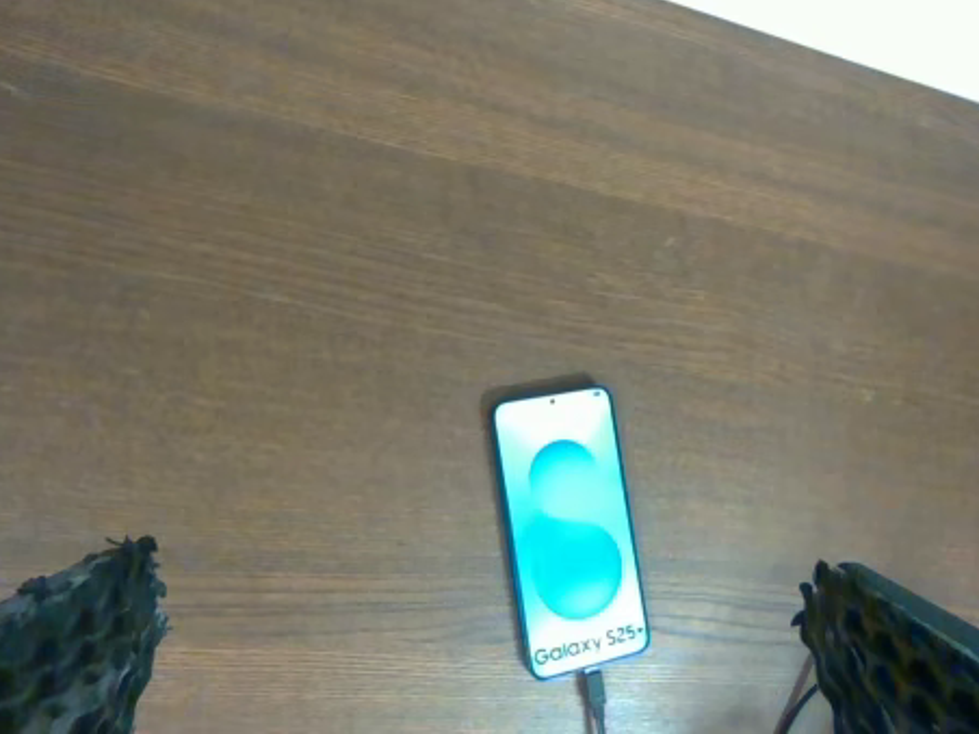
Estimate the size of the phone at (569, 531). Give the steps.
Real size ≈ 15.6 cm
Opposite edges: (547, 394), (591, 665)
Apparent size = √((591 - 547)² + (665 - 394)²) = 275 px
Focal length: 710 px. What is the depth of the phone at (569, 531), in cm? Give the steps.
Distance = focal length · real size / apparent size = 710 · 15.6 / 275 = 40.3 cm
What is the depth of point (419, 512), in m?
0.39
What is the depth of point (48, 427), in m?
0.34
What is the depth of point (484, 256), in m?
0.42
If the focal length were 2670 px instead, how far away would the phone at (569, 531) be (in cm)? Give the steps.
Distance = focal length · real size / apparent size = 2670 · 15.6 / 275 = 151.5 cm
